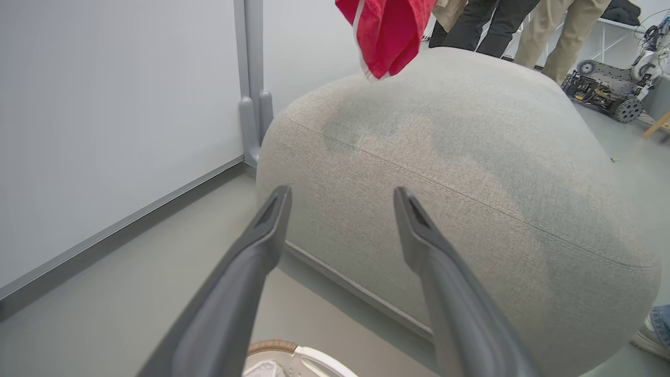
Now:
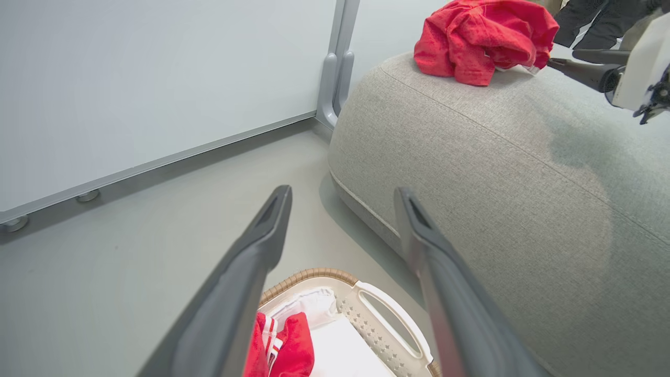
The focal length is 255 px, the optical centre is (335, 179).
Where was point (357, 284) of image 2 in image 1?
[296, 350]
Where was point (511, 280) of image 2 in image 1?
hidden
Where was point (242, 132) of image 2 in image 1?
[163, 195]
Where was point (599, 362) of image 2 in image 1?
[545, 362]
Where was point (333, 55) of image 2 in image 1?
[247, 99]
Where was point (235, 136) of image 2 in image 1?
[156, 202]
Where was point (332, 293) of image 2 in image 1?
[274, 365]
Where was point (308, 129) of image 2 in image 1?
[241, 173]
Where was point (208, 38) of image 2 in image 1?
[95, 112]
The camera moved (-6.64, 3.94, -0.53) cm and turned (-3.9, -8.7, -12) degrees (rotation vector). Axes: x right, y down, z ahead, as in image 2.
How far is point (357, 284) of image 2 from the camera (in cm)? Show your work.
In image 1: (296, 350)
Lens distortion: small
Without the rotation = (296, 350) rotated by (3.9, 8.7, 12) degrees = (305, 316)
Disparity in x = 305 - 357 = -52 px
Pixels from centre = 305 - 335 = -30 px
Depth = (focal length × move right - pixels from centre × move ahead) / disparity = (255 × (-6.64) - (-30) × (-0.53)) / (-52) = (-1693.2 - 15.9) / (-52) = -1709.1 / (-52) = 32.9 cm
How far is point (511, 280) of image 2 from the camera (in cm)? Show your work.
In image 1: hidden, so can't triangulate
Depth by eye ≈ 31.9 cm
